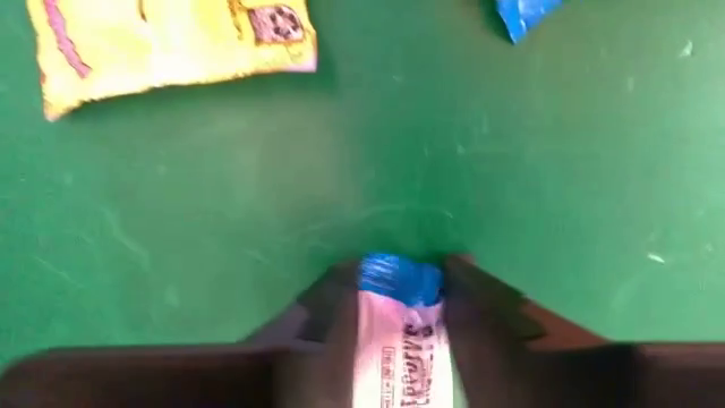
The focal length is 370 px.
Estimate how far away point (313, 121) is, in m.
0.090
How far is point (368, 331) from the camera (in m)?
0.096
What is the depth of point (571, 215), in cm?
9.2
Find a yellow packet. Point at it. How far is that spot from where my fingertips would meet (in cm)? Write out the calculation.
Where the fingertips would meet: at (405, 266), depth ≈ 10.9 cm
Yellow packet: at (121, 47), depth ≈ 8.2 cm
Forward = object depth - fingertip depth = 8.2 - 10.9 = -2.7 cm
Right of the fingertips ≈ -6.6 cm
Down from the fingertips ≈ -5.4 cm
Straight-line distance = √(forward² + right² + down²) = √((-2.7)² + (-6.6)² + (-5.4)²) = 8.9 cm
